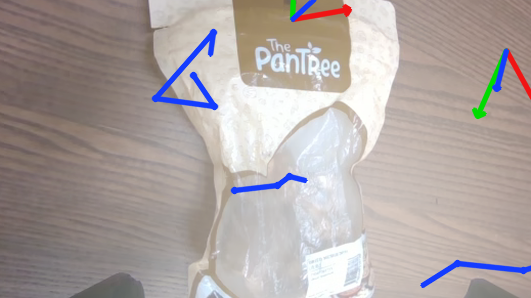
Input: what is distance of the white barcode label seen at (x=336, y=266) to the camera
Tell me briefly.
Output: I'd estimate 21.7 cm.
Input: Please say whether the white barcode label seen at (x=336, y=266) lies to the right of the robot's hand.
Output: yep
